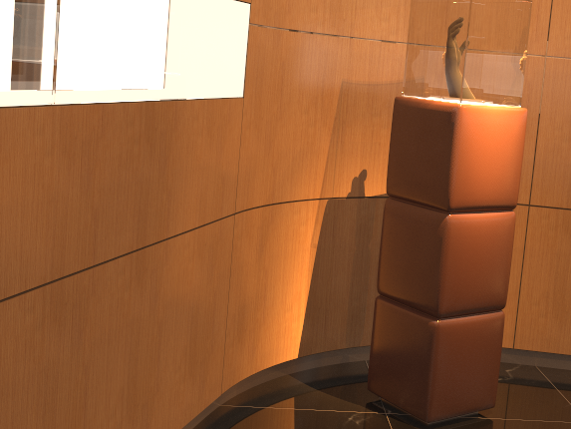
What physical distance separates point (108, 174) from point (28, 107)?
483mm

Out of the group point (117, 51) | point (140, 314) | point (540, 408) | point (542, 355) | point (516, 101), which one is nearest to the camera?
point (117, 51)

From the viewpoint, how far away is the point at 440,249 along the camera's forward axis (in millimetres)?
3956

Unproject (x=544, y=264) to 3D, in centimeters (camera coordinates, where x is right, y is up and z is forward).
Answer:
(146, -28, 494)

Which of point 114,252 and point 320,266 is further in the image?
point 320,266

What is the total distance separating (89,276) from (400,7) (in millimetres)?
2503

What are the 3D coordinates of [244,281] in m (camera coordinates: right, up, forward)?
(-0.19, -0.31, 4.13)

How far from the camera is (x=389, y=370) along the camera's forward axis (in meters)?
4.27

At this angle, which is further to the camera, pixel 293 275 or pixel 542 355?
pixel 542 355

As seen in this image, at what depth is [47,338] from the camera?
264cm

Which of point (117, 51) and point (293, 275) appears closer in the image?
point (117, 51)

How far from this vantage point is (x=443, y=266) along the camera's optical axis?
3961 millimetres

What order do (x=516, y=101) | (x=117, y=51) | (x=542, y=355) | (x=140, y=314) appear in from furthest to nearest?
(x=542, y=355), (x=516, y=101), (x=140, y=314), (x=117, y=51)

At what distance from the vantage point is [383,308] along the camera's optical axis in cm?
429

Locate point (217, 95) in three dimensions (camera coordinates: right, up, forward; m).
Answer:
(-0.27, 0.48, 3.57)

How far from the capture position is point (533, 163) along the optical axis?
486 cm

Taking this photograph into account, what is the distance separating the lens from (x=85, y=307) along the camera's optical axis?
9.24 feet

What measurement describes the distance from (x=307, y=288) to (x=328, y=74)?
1104 mm

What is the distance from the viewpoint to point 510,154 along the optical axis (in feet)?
13.3

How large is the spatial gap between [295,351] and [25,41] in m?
2.66

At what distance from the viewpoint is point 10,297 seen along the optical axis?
96.2 inches

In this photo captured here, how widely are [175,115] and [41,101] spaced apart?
0.83 meters

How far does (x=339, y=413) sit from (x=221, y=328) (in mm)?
735
